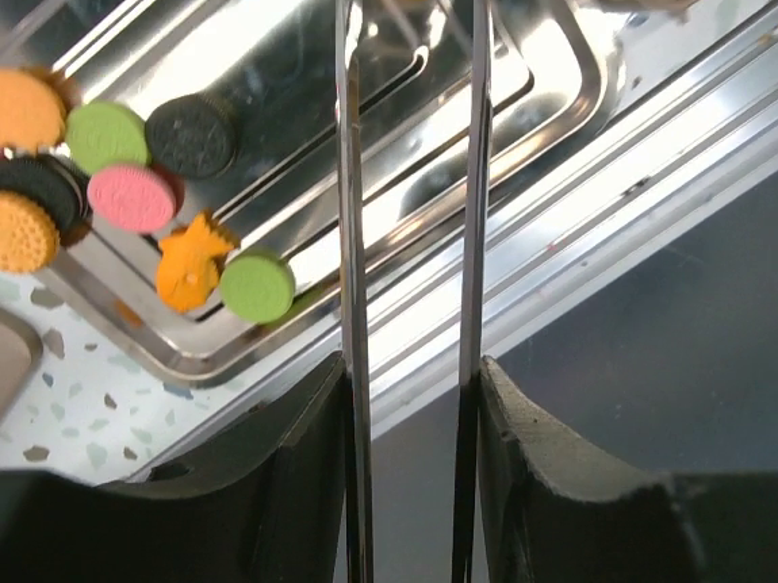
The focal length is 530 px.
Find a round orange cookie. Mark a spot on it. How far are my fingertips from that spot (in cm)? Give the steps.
Where the fingertips would meet: pixel (412, 363), depth ≈ 14.8 cm
Round orange cookie: pixel (31, 106), depth ≈ 26.7 cm
Ahead = object depth - fingertip depth = 26.7 - 14.8 = 11.9 cm
Right of the fingertips ≈ -20.2 cm
Down from the fingertips ≈ -11.2 cm
Total distance = √(ahead² + right² + down²) = √(11.9² + (-20.2)² + (-11.2)²) = 26.0 cm
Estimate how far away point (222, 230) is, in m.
0.318
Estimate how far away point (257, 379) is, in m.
0.367
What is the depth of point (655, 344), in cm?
37.2
